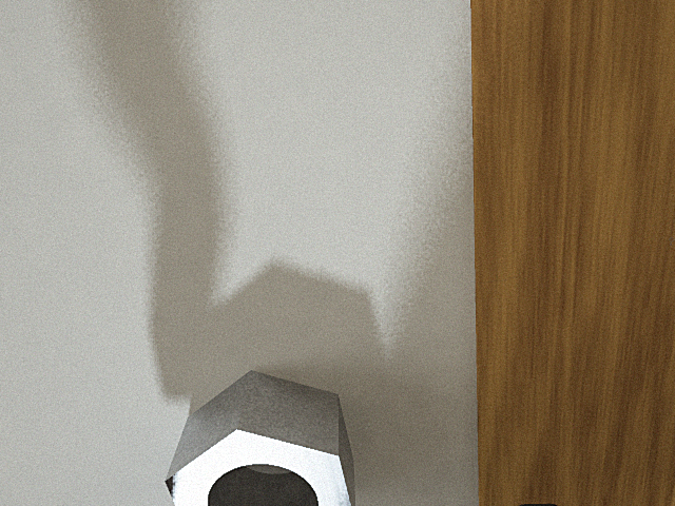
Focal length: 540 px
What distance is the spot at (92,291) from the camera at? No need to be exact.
Roughly 100 millimetres.
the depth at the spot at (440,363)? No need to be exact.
Roughly 107 millimetres.
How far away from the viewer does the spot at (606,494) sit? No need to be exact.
Roughly 121 millimetres.
